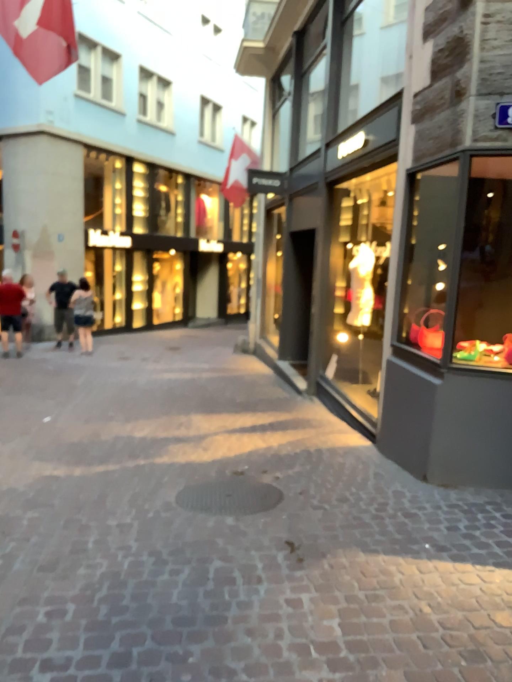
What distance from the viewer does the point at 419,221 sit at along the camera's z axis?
15.8ft

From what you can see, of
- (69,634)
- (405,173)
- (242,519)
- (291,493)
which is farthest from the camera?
(405,173)

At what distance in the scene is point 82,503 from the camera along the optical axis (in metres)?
3.53

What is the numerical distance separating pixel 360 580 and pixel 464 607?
444 mm

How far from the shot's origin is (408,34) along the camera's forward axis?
14.7ft

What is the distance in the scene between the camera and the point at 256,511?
343 centimetres

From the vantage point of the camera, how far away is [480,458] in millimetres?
3873

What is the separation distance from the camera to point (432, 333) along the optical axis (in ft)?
15.0

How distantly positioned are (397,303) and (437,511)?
6.58ft

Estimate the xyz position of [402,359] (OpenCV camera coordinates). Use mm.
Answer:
(1153, 204, 4504)

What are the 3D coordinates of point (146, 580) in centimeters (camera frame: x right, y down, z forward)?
(-48, 110, 257)

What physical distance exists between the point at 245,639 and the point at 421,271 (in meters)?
3.46

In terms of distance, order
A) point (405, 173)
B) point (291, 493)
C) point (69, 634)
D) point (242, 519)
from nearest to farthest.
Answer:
point (69, 634), point (242, 519), point (291, 493), point (405, 173)

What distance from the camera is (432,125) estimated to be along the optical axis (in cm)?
427

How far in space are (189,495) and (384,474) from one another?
4.68ft

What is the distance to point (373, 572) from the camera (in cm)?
267

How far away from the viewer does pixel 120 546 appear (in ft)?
9.59

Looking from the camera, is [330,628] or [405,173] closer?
[330,628]

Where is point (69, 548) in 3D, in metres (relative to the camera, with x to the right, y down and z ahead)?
(-0.93, 1.08, 2.88)

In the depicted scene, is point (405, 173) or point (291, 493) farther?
point (405, 173)

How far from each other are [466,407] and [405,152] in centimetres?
205

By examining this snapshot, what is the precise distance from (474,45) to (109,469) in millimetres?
3779
